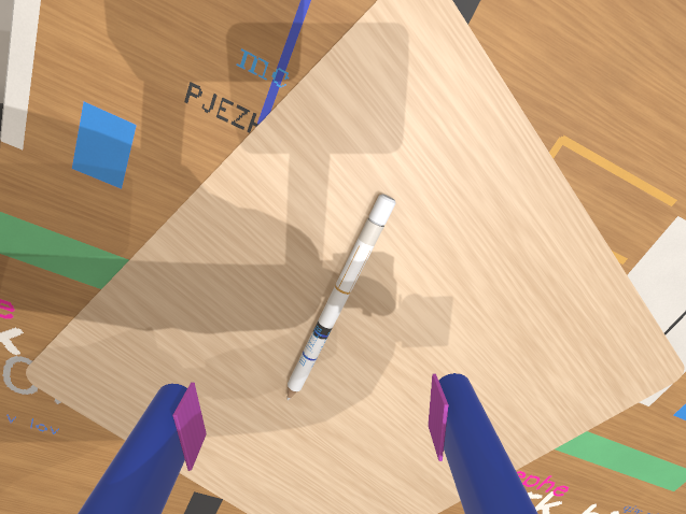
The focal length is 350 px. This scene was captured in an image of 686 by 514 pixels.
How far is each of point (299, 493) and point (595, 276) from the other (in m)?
0.222

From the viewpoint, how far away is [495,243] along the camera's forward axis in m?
0.165

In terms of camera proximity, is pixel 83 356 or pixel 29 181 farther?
pixel 83 356

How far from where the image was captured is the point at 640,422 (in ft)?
0.709

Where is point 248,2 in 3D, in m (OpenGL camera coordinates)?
(-0.035, 0.094, -0.127)

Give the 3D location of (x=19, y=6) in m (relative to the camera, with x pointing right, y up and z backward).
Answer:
(-0.117, 0.091, -0.126)

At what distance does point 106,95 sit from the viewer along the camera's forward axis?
13.7 centimetres

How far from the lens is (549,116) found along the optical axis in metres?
0.145

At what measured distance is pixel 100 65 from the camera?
133 mm

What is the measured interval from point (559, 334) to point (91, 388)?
25.9cm

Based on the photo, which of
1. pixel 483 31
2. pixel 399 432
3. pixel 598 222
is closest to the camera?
pixel 483 31

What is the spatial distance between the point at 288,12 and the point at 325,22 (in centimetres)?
1.4

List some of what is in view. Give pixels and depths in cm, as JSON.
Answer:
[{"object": "pen", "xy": [341, 290], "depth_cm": 16.3}]

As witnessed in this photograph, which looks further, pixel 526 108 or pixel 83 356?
pixel 83 356

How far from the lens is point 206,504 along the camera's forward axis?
235mm

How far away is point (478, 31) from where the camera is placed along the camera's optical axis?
13.3 cm

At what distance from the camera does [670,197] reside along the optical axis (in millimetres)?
160

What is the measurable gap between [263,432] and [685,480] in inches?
11.44
